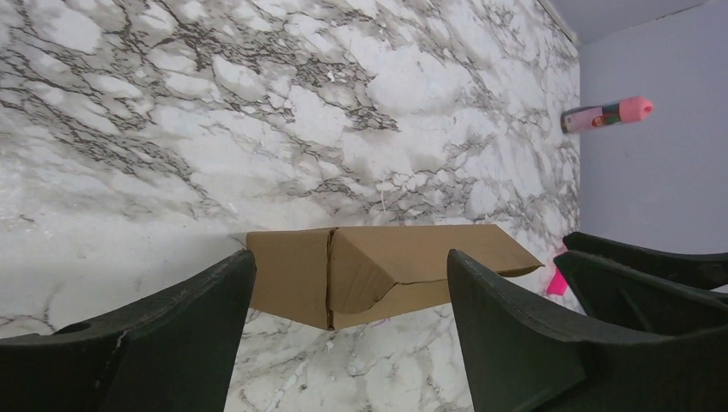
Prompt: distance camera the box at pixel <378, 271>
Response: 0.173 m

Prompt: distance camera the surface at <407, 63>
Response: 0.383 m

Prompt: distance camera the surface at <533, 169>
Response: 0.595 m

